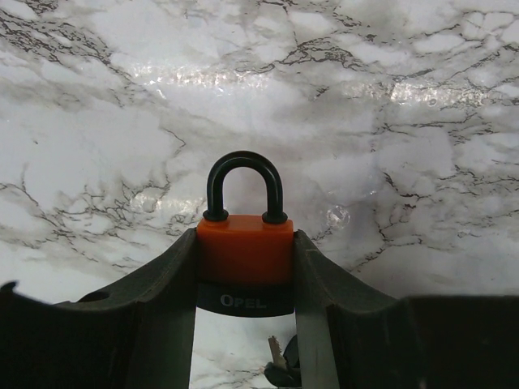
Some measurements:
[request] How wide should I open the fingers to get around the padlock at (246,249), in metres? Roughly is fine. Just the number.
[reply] 0.04
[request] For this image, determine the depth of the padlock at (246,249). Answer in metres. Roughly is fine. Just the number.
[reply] 0.13
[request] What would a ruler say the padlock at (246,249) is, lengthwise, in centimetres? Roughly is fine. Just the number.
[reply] 7
